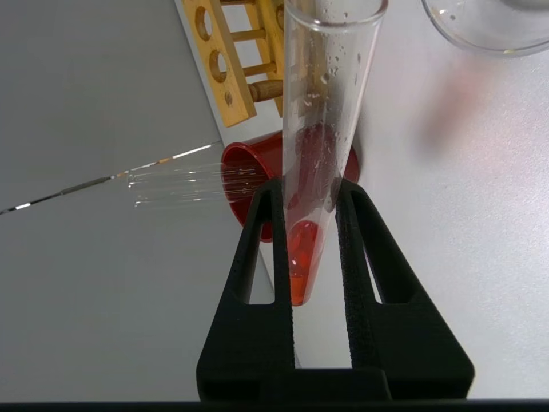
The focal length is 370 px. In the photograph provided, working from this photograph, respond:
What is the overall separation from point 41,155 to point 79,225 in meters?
0.081

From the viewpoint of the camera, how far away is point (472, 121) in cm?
22.1

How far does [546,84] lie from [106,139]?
400 millimetres

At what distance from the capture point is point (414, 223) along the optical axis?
28.5cm

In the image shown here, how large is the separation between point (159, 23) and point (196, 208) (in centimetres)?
22.8

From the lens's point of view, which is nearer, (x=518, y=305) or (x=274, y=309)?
(x=274, y=309)

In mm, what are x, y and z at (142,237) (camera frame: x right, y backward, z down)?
(-156, -438, 38)

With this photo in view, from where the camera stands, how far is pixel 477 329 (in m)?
0.274

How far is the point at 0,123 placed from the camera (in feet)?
1.197

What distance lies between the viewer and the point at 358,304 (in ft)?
0.281

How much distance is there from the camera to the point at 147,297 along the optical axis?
17.45 inches

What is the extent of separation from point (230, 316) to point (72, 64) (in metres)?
0.415

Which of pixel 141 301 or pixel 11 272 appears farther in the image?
pixel 141 301

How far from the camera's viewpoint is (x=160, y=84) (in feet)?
1.454

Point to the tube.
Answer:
(302, 258)

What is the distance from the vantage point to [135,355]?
17.22 inches

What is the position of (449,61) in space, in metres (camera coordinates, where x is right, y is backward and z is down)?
(0.105, -0.218, -0.087)

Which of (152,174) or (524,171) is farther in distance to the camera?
(152,174)
